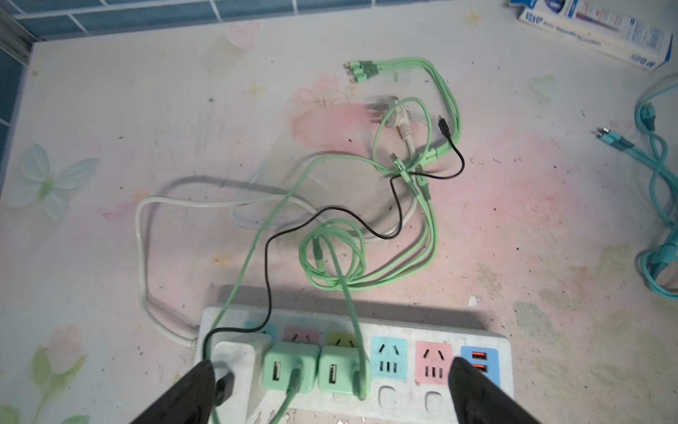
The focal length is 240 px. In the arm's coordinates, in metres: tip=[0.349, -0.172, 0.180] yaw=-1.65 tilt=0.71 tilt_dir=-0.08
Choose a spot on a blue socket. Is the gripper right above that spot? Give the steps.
Blue socket: at (389, 357)
Spot straight below the gripper: (326, 325)
Error right in the picture ≈ 0.059 m
Error up in the picture ≈ -0.027 m
Picture right, in the arm's axes = (cos(yaw), sin(yaw)) = (cos(-1.65), sin(-1.65)) = (-0.079, -0.997)
Picture up, in the arm's axes = (-sin(yaw), cos(yaw)) = (0.997, -0.079)
Move = error right × picture right + error up × picture up = 0.059 × (-0.079, -0.997) + (-0.027) × (0.997, -0.079) = (-0.032, -0.057) m
Goal = tip + move = (0.349, -0.172) + (-0.032, -0.057) = (0.317, -0.229) m
Length of the move = √((-0.032)² + (-0.057)²) = 0.065 m
Lined up (within 0.02 m)? 0.065 ≥ 0.02, so no
